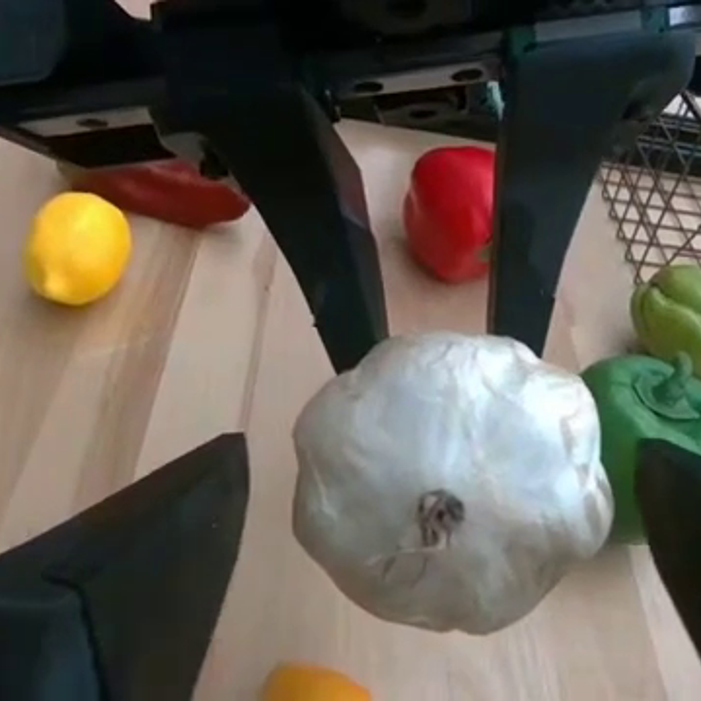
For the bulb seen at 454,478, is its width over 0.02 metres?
Yes.
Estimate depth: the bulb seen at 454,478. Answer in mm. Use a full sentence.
Relative to the camera, the bulb seen at 454,478 sits at a depth of 84 millimetres.
